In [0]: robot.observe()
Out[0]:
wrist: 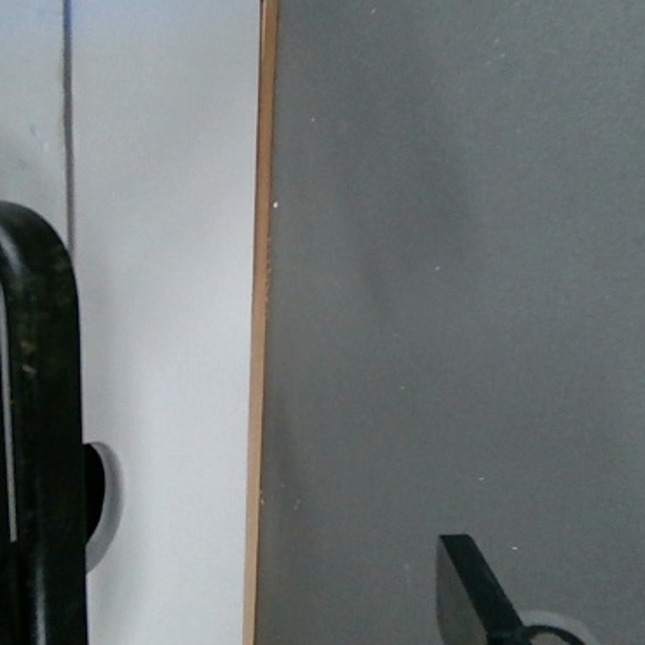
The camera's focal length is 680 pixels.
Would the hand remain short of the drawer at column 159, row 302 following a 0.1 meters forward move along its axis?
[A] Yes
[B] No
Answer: B
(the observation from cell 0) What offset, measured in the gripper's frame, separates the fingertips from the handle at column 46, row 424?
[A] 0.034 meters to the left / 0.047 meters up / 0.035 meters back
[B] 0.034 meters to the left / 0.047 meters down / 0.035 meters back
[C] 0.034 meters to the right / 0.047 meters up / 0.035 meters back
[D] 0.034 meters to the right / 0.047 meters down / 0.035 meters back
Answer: A
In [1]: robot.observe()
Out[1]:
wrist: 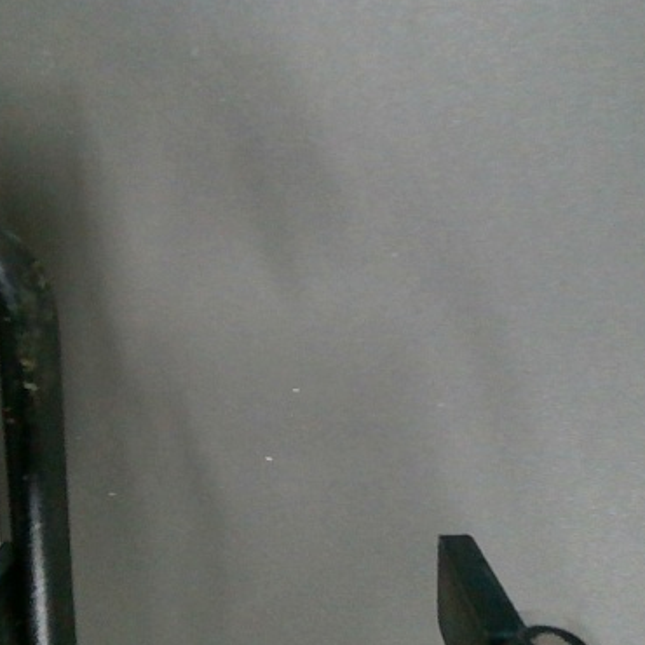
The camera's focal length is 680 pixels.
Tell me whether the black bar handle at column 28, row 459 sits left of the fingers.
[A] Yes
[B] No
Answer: A
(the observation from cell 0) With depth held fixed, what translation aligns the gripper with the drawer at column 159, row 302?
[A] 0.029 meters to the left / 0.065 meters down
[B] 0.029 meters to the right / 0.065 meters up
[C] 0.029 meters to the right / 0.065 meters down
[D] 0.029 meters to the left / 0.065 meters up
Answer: D
